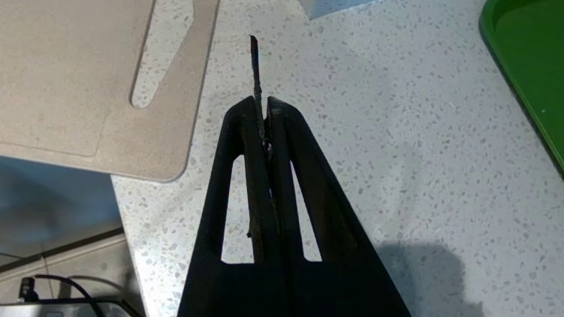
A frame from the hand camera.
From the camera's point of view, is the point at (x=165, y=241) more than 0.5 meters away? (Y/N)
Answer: N
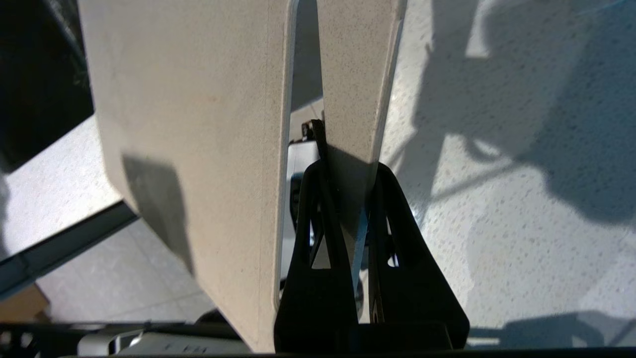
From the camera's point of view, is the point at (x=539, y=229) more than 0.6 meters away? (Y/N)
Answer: N
